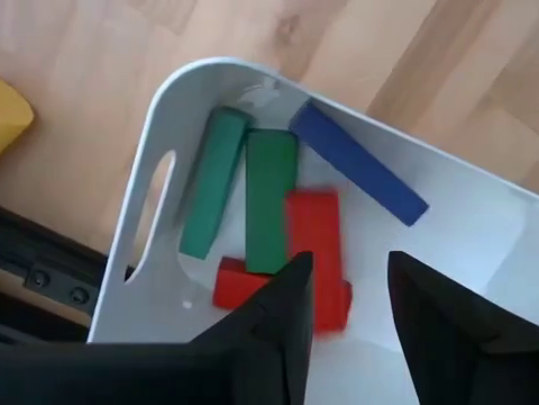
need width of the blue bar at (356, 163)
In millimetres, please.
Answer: About 14 mm, judging by the image.
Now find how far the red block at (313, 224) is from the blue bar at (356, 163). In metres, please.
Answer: I get 0.039 m.
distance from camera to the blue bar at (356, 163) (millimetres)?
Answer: Close to 163 mm.
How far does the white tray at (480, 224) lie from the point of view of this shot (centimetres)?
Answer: That's 20.8 cm.
